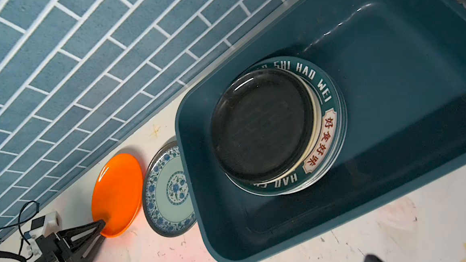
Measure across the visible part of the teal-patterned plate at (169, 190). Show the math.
Physical size: about 14.2 cm
Opposite edges: (156, 154), (174, 236)
Size in pixels = sqrt((174 - 156)^2 + (236 - 154)^2) = 84 px
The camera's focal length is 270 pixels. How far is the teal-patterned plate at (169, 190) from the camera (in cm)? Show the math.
Distance from the camera = focal length * physical size / size in pixels = 270 * 14.2 / 84 = 45.6 cm
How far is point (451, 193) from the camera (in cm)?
28.2
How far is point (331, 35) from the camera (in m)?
0.400
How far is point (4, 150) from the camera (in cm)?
55.3
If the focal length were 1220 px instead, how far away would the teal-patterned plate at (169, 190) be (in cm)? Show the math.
Distance from the camera = focal length * physical size / size in pixels = 1220 * 14.2 / 84 = 206.2 cm
